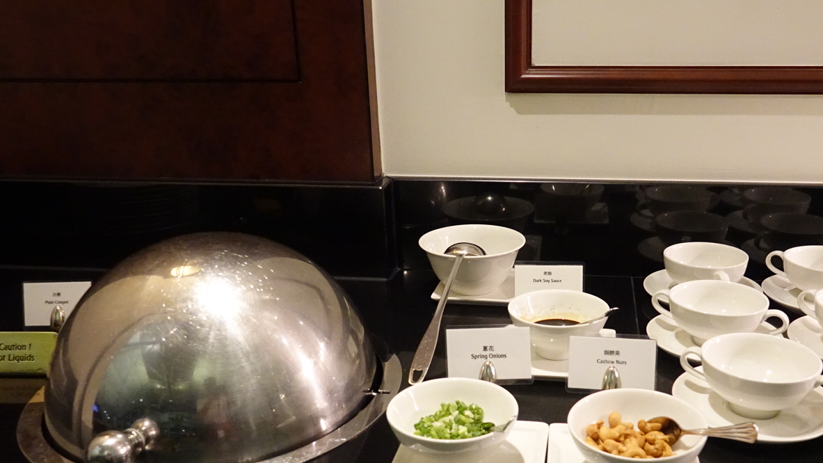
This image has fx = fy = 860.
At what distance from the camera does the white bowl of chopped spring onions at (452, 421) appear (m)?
0.724 m
